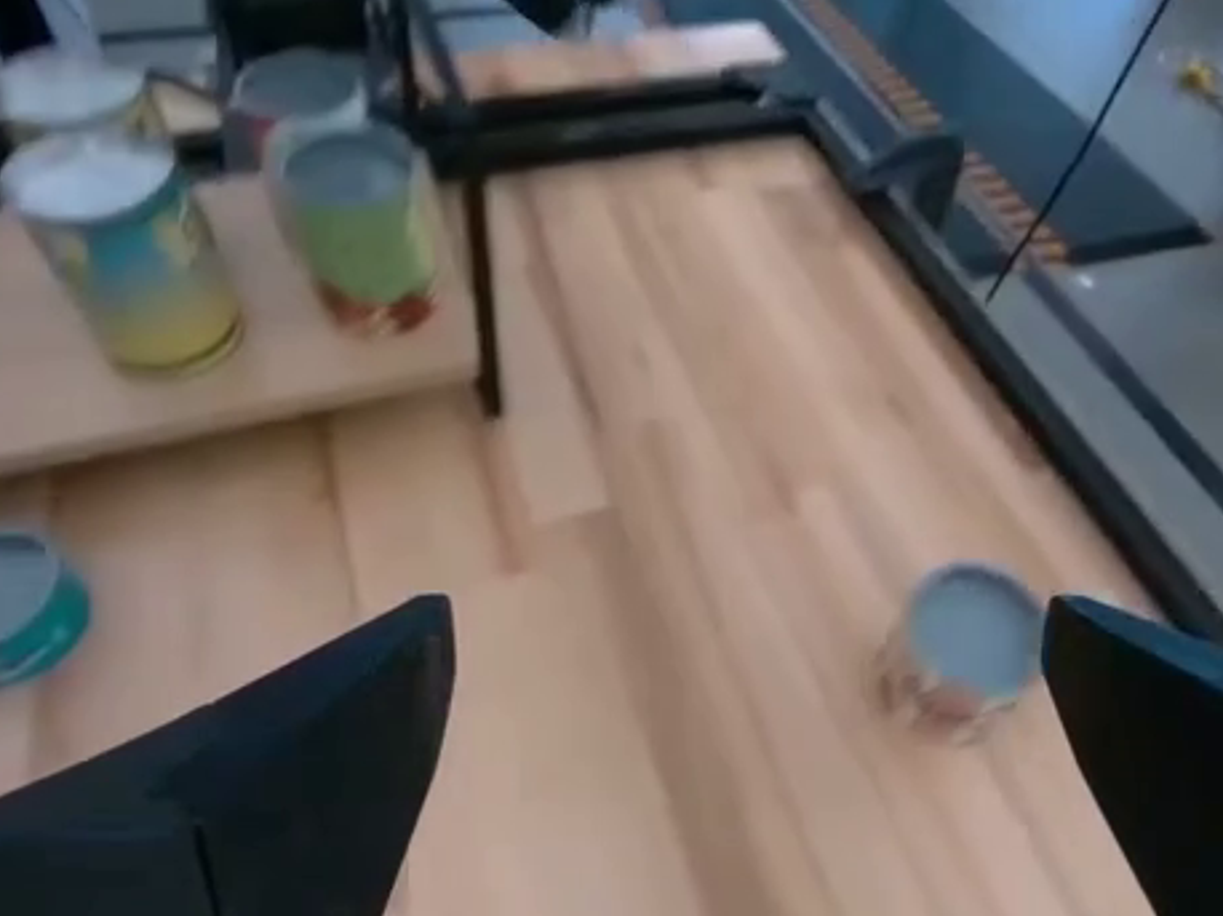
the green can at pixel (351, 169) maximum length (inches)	4
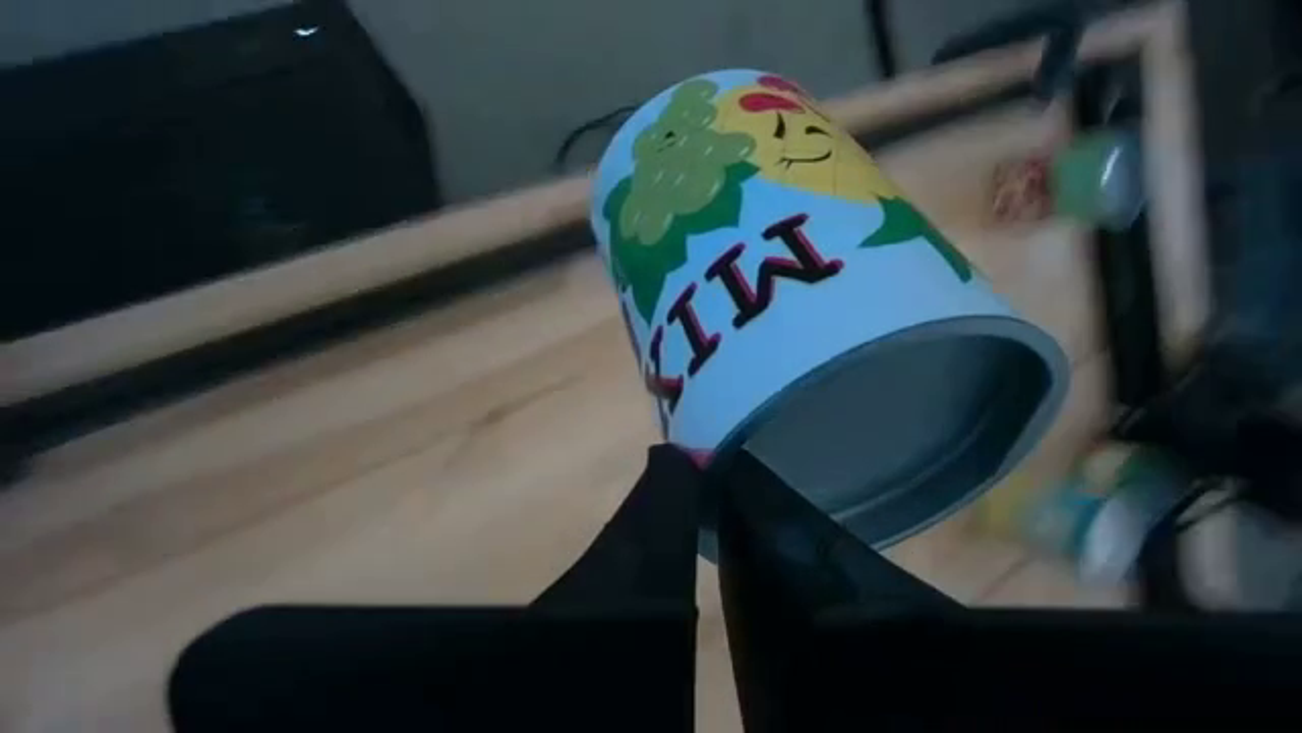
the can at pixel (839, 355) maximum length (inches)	4
